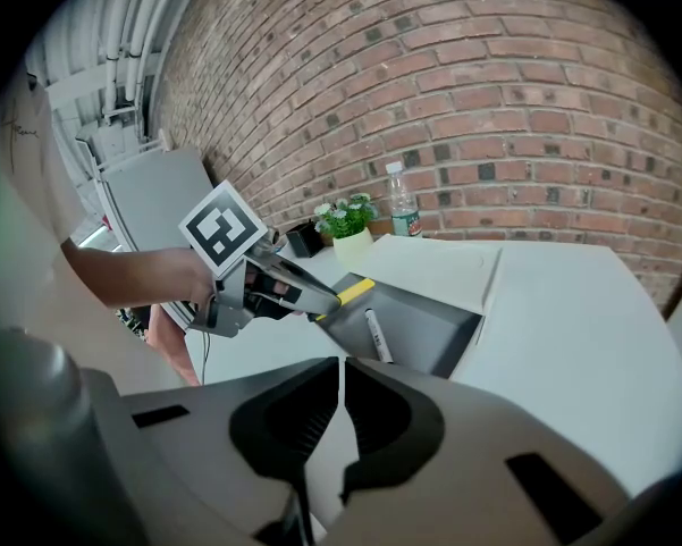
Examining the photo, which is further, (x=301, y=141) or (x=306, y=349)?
(x=301, y=141)

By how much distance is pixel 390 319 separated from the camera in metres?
0.271

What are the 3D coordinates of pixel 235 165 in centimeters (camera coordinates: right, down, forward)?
(-52.3, -53.3, 69.0)

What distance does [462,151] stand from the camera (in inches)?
11.72

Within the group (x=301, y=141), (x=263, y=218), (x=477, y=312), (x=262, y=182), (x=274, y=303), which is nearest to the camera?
(x=477, y=312)

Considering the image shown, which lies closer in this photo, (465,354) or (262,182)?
(465,354)

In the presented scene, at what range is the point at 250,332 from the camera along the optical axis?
39.1 centimetres

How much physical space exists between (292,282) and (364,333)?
15.7 centimetres

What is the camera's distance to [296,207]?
26.25 inches

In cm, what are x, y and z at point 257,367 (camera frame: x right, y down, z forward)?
(-16.4, 18.2, 28.8)

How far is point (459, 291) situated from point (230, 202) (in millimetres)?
264

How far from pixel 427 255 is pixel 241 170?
2.931ft

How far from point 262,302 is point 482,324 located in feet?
0.874

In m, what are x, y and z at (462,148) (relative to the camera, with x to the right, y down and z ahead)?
(0.280, -0.292, 0.293)

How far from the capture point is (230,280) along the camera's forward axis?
14.0 cm

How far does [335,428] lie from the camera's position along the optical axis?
164 mm

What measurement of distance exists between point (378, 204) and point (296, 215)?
362 mm

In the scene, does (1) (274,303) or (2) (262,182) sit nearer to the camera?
(1) (274,303)

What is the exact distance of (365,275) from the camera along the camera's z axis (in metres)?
0.295

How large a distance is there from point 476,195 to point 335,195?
1.375 ft

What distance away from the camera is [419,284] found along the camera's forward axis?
8.92 inches

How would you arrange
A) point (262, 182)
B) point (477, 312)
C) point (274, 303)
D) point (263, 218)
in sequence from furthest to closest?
point (263, 218), point (262, 182), point (274, 303), point (477, 312)

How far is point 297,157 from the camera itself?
1.715ft
